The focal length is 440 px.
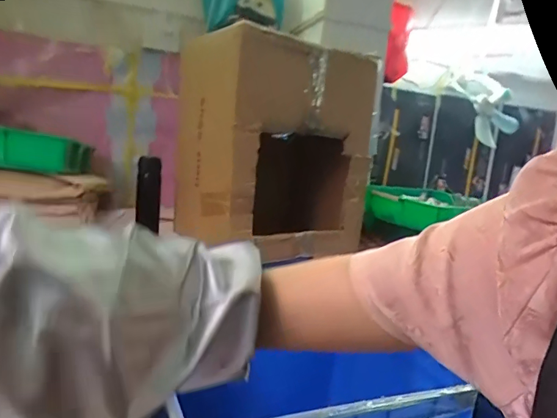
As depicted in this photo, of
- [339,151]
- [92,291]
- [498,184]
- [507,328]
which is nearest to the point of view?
[92,291]

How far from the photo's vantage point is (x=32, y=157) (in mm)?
995

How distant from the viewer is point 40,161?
1019 millimetres

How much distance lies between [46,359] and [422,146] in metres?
1.928

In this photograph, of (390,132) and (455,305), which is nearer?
(455,305)

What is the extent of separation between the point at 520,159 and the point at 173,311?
230.4 centimetres

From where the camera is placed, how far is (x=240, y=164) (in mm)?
948

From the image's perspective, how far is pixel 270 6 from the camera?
5.521ft

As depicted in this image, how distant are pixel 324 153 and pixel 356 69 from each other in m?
0.250

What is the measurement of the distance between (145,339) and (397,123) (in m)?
1.778

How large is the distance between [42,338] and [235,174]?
0.760 m

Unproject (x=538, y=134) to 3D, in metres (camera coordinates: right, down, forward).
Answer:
(1.306, -0.372, 2.186)

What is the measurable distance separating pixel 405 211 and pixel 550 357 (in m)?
1.172

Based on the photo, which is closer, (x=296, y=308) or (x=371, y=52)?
(x=296, y=308)

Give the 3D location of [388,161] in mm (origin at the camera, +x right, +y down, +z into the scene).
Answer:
(471, -205, 1861)

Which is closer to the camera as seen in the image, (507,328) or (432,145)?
(507,328)

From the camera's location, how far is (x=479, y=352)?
0.260 metres

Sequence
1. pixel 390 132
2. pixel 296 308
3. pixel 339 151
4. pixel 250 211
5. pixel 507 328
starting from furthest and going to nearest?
pixel 390 132 > pixel 339 151 > pixel 250 211 > pixel 296 308 > pixel 507 328

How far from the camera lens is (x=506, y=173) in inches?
84.29

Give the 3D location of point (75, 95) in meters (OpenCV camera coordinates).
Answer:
(-0.702, -0.392, 1.508)

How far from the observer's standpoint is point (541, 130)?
7.130 feet

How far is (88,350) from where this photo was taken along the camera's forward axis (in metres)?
0.213

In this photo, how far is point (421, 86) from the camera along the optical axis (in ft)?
5.918
